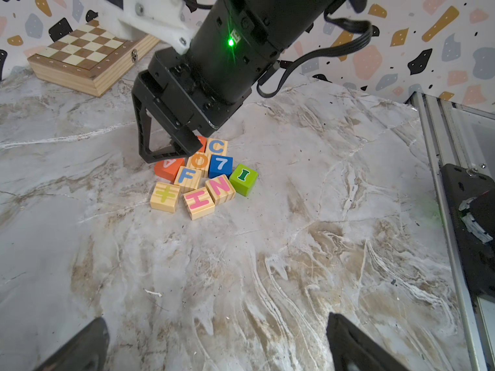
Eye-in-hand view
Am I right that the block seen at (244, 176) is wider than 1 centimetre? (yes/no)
Yes.
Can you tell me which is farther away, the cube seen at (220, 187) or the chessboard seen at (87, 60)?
chessboard
